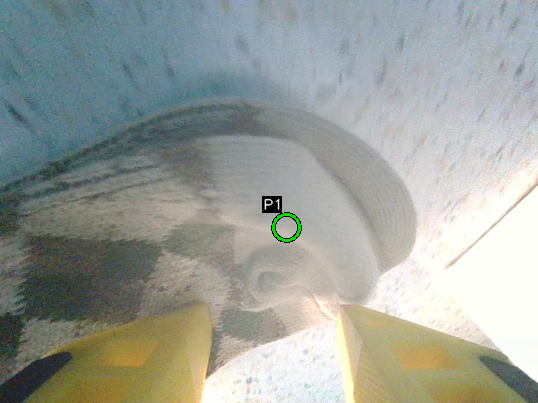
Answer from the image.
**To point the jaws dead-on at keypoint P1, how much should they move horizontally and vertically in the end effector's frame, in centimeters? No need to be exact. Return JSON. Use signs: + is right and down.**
{"right_cm": 0, "down_cm": -3}

